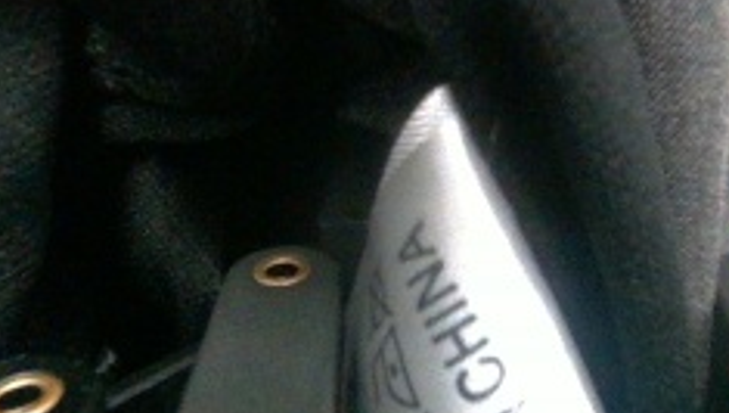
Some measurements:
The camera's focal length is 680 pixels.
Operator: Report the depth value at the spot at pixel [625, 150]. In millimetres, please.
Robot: 61
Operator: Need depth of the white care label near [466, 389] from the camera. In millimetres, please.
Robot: 60
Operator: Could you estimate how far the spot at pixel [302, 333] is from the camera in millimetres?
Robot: 70
